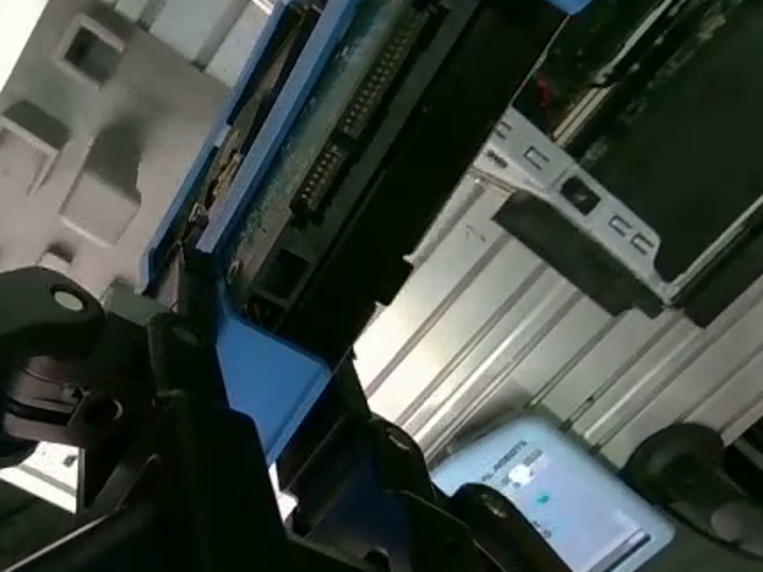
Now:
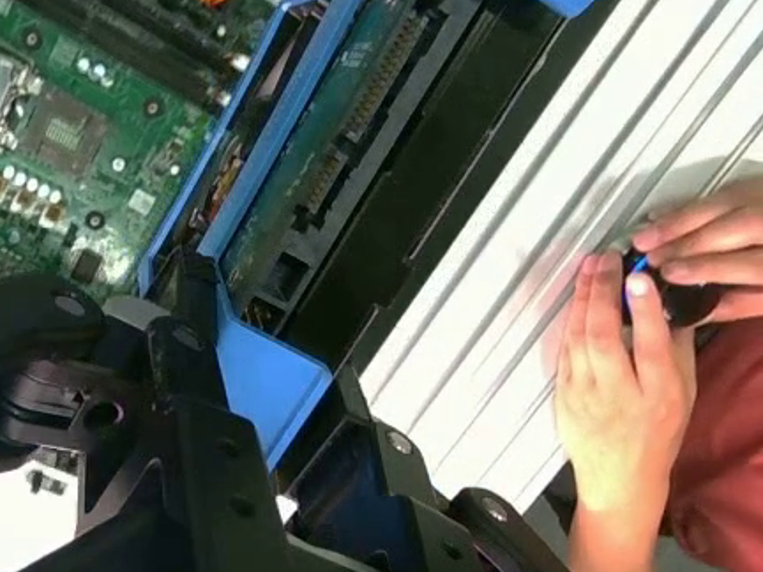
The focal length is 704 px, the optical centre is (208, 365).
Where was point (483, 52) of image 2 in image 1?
moved
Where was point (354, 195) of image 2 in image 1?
moved
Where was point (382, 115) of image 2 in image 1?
moved
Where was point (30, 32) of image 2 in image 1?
out of view
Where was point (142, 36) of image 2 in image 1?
out of view
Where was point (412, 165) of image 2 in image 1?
moved
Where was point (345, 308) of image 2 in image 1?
moved
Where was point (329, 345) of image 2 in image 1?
moved
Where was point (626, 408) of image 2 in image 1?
out of view
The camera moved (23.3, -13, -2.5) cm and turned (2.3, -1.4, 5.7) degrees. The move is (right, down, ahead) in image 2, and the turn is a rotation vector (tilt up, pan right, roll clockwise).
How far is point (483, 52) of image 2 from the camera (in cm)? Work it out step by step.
Same point in image 1: it moved, so can't triangulate
Depth: about 11.4 cm
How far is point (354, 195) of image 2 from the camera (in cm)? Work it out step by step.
Same point in image 1: it moved, so can't triangulate
Depth: about 12.5 cm
